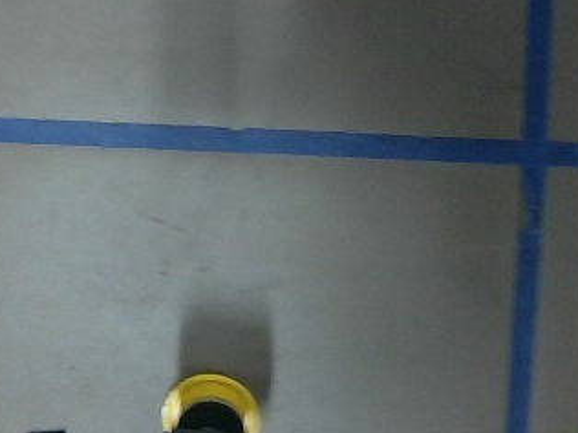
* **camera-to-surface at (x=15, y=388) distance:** 35.7 cm
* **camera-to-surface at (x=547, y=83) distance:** 33.6 cm
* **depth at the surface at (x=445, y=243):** 35.0 cm
